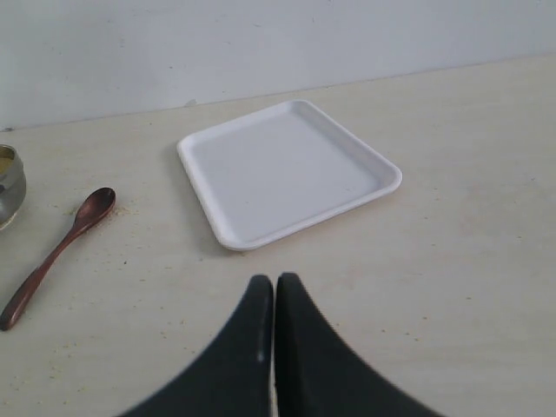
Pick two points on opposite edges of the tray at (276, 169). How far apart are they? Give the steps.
Physical span ≈ 19.5 cm
Opposite edges: (200, 201), (355, 137)
Span in pixels = √((355 - 200)² + (201 - 137)²) = 168 px
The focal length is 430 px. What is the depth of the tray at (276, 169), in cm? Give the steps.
Depth = focal length × physical span / span in pixels = 430 × 19.5 / 168 = 49.9 cm
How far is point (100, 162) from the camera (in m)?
0.590
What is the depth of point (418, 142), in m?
0.489
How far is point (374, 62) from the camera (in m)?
0.629
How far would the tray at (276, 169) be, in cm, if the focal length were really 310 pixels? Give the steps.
Depth = focal length × physical span / span in pixels = 310 × 19.5 / 168 = 36.0 cm
